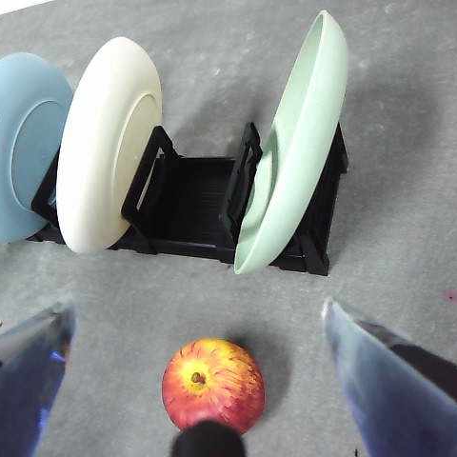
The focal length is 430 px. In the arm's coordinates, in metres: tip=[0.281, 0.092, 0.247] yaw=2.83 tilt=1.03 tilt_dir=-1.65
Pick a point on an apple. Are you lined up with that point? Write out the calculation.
Apple: at (211, 383)
Going straight down, the gripper lands at: (315, 439)
Offset right in the picture ≈ -0.056 m
Offset up in the picture ≈ 0.028 m
Picture right, in the arm's axes = (cos(yaw), sin(yaw)) = (cos(2.83), sin(2.83)) = (-0.952, 0.307)
Picture up, in the arm's axes = (-sin(yaw), cos(yaw)) = (-0.307, -0.952)
Move = offset right * picture right + offset up * picture up = -0.056 * (-0.952, 0.307) + 0.028 * (-0.307, -0.952) = (0.045, -0.044) m
Target = tip + move = (0.281, 0.092) + (0.045, -0.044) = (0.326, 0.048) m
Distance to move = sqrt(0.045^2 + (-0.044)^2) = 0.063 m
Lined up (within 0.02 m)? 0.063 >= 0.02, so no
